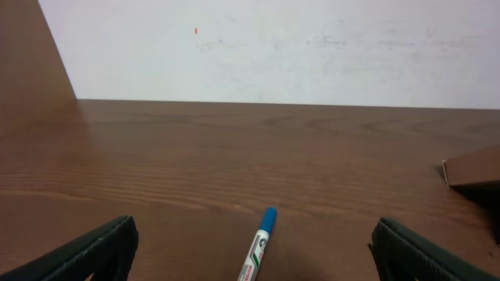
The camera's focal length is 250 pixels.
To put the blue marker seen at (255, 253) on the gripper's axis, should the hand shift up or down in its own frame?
Down.
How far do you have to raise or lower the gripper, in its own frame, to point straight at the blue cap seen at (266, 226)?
Down: 14.1 centimeters.
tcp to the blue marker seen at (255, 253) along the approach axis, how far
Approximately 11.0 centimeters.
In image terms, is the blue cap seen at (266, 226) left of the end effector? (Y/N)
N.
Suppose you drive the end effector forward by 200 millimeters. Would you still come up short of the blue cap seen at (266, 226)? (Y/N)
N.
